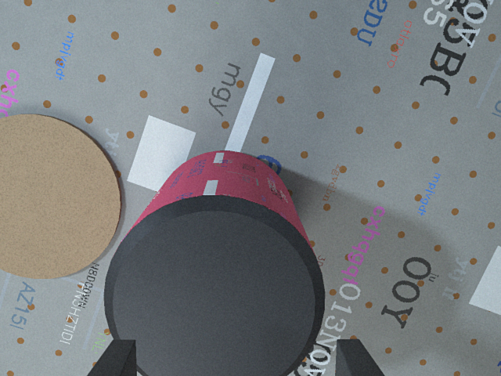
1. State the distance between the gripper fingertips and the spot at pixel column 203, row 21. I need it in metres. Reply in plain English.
Something like 0.181 metres.
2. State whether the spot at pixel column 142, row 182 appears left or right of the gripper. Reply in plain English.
Should be left.
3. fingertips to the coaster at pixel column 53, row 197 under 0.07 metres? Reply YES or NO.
NO
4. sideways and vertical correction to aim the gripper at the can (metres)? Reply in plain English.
Shift 0.006 metres left and 0.007 metres up.
